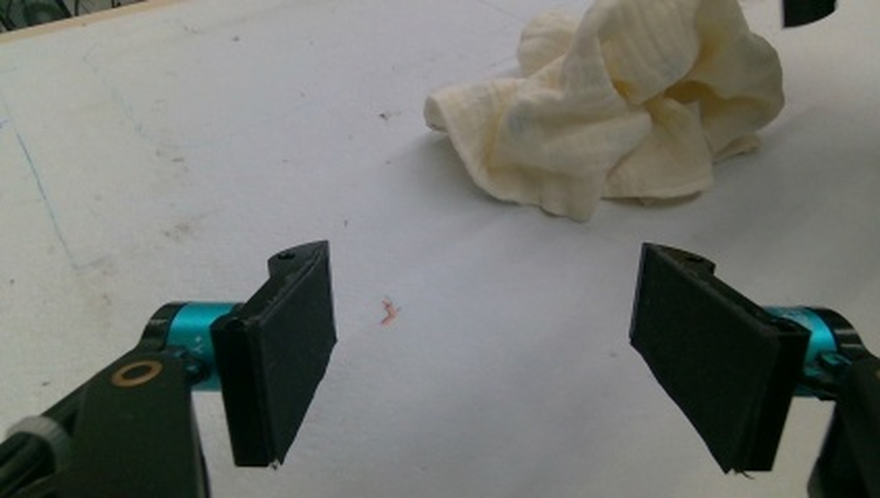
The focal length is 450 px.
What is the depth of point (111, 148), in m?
0.24
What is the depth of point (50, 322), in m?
0.17
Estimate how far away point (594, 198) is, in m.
0.21
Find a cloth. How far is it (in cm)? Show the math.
Position in the image: (642, 98)
Endpoints: (453, 144), (779, 63)
Size in pixels = √((779 - 453)² + (144 - 63)²) = 336 px
Real size ≈ 15.9 cm
Distance = focal length · real size / size in pixels = 450 · 15.9 / 336 = 21.3 cm
